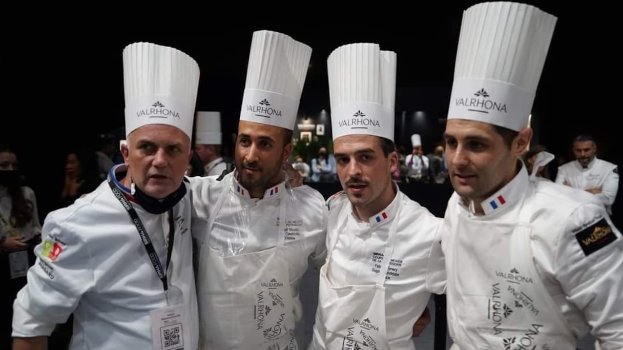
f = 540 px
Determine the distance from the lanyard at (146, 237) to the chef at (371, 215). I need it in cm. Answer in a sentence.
From the lanyard at (146, 237) to the chef at (371, 215) it is 62.2 centimeters.
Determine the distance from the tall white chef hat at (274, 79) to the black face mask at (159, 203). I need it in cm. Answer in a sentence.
From the tall white chef hat at (274, 79) to the black face mask at (159, 203) it is 55.2 centimeters.
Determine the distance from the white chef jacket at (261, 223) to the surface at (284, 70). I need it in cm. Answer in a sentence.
From the white chef jacket at (261, 223) to the surface at (284, 70) it is 48.5 centimeters.
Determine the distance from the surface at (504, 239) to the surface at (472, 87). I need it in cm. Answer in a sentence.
From the surface at (504, 239) to the surface at (472, 87) it is 35.6 centimeters.
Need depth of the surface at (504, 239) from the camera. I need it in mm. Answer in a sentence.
The camera sees the surface at (504, 239) at a depth of 1231 millimeters.
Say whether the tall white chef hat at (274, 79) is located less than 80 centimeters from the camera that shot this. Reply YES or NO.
NO
